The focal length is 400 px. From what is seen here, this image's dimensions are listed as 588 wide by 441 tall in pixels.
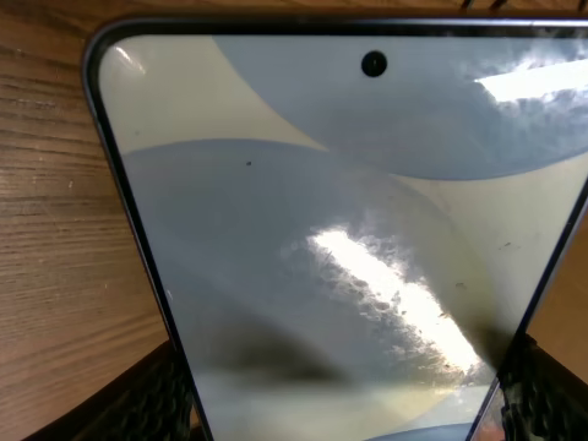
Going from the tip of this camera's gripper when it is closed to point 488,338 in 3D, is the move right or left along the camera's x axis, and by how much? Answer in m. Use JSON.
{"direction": "right", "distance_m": 0.035}

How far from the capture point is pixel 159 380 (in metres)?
0.078

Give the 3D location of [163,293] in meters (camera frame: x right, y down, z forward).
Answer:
(-0.025, 0.014, 0.079)

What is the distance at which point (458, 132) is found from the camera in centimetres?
6.0

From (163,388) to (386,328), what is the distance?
0.046m

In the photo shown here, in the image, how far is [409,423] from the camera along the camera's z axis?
0.102m

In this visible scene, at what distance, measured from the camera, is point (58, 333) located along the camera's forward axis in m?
0.230

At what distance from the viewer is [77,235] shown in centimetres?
19.8

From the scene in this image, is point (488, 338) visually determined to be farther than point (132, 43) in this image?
Yes

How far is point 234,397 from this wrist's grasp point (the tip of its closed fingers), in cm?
2.4

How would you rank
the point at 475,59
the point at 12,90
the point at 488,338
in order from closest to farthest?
1. the point at 475,59
2. the point at 488,338
3. the point at 12,90

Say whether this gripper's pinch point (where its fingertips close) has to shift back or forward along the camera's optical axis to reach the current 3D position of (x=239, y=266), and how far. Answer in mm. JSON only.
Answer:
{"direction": "back", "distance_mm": 20}

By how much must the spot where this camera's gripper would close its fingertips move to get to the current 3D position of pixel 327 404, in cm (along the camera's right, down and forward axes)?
(0.1, 1.2, 0.3)

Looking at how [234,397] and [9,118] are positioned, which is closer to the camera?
[234,397]

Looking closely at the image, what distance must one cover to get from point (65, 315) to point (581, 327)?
2.893ft

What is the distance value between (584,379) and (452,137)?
0.945m

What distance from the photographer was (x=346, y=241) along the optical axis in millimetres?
72

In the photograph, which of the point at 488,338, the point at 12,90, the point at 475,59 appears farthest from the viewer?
the point at 12,90

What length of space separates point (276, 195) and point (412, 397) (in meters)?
0.065

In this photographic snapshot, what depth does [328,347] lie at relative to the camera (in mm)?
86

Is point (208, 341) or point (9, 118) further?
point (9, 118)

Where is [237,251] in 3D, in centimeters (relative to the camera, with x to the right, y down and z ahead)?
(-1.0, 0.6, 7.3)

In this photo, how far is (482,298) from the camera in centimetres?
7.7

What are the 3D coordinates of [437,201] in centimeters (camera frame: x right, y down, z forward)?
(2.5, -0.3, 6.6)

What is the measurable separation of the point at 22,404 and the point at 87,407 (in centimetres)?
23.9

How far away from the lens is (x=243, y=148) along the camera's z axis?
63 millimetres

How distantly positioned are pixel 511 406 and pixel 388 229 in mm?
53
